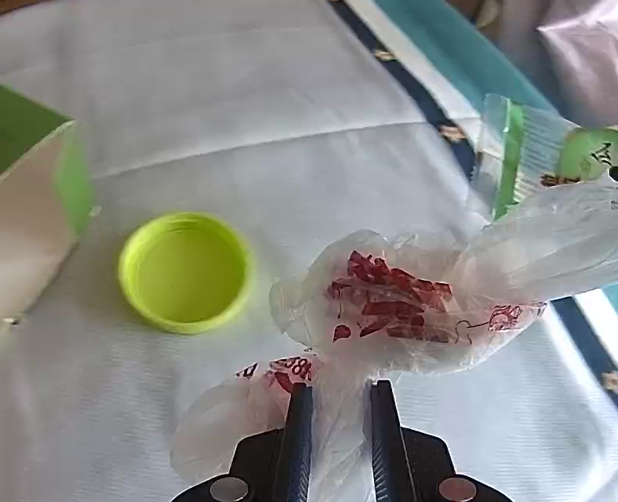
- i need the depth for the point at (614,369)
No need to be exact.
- 22 centimeters.
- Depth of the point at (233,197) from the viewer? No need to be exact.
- 24 centimeters.
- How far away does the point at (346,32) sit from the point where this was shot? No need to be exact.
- 34 centimeters.
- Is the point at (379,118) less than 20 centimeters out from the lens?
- No.
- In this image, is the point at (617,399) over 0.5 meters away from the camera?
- No.
